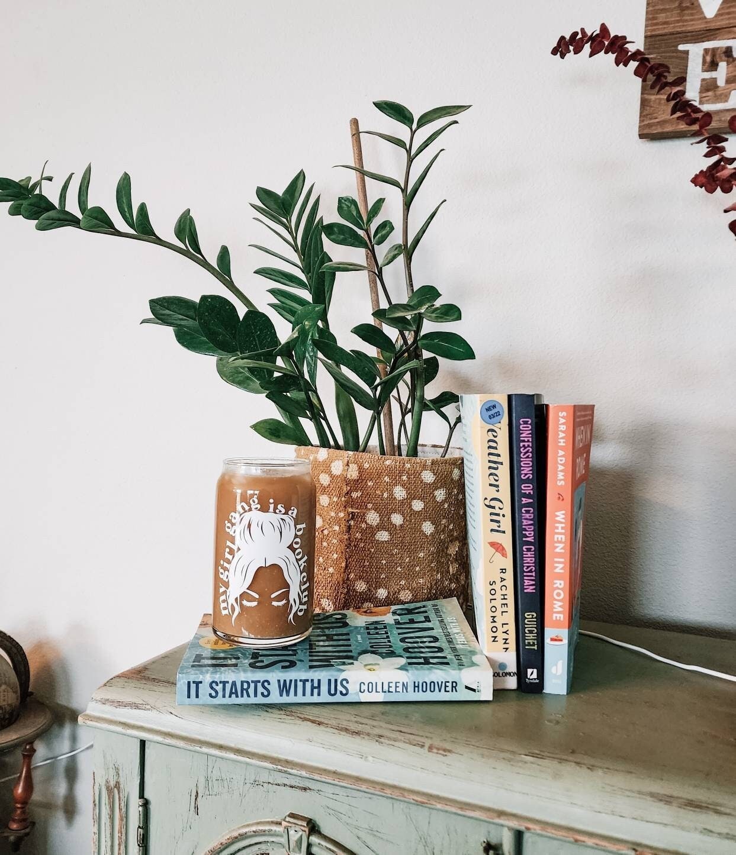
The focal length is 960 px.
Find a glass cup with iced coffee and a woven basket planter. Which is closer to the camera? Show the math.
Glass cup with iced coffee: at (263, 551), depth ≈ 64.0 cm
Woven basket planter: at (387, 528), depth ≈ 71.4 cm
Compare the depths: 64.0 < 71.4
Answer: glass cup with iced coffee
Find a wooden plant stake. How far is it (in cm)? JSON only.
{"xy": [370, 273], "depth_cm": 80.0}
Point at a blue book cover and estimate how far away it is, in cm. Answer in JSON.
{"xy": [346, 661], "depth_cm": 62.3}
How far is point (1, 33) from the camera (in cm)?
113.9
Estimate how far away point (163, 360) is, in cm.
104.8
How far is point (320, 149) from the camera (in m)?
0.963
